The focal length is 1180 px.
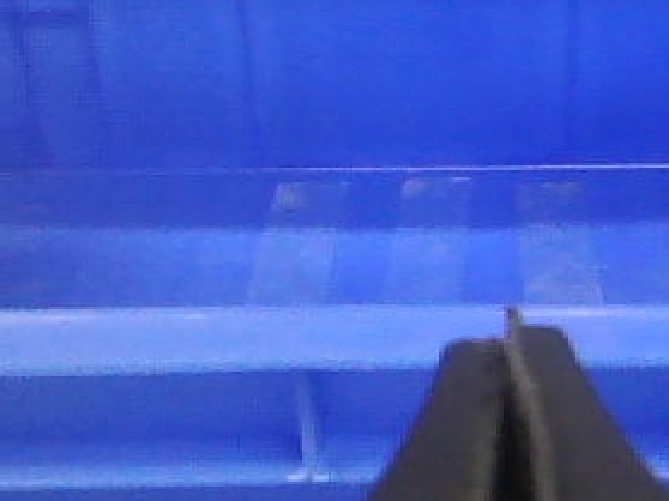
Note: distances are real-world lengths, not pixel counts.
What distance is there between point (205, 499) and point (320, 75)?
1.024 ft

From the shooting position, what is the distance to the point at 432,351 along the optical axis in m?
0.19

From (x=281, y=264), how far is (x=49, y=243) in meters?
0.10

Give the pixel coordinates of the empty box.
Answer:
(440, 334)

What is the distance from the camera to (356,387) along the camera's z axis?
195 mm

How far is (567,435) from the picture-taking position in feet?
0.30

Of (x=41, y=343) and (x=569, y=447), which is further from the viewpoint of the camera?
(x=41, y=343)

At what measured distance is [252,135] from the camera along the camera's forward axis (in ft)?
1.72

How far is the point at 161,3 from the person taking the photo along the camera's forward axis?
49.0cm

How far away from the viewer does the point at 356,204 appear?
511 mm

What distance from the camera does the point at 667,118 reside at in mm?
502

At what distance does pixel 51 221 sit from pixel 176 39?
9.2 centimetres

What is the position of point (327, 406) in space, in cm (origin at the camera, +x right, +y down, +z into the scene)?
(-0.1, 2.5, 19.8)

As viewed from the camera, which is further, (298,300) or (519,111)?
(519,111)

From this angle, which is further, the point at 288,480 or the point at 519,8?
the point at 519,8

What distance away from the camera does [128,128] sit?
20.74 inches

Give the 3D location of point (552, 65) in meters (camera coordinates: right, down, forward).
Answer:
(0.092, -0.078, 0.491)

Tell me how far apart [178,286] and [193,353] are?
0.962 ft
